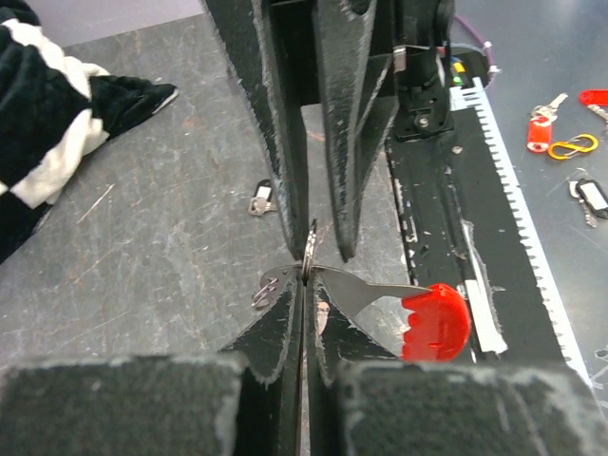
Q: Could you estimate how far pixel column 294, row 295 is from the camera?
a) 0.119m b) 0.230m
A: a)
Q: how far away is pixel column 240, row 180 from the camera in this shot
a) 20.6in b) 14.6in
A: a)
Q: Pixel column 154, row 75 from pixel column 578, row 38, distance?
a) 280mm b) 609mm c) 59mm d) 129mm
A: b)
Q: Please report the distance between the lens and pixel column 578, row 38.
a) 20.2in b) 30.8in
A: a)
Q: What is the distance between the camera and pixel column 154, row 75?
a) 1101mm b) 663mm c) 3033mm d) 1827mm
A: b)
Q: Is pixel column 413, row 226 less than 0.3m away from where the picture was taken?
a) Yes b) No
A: b)
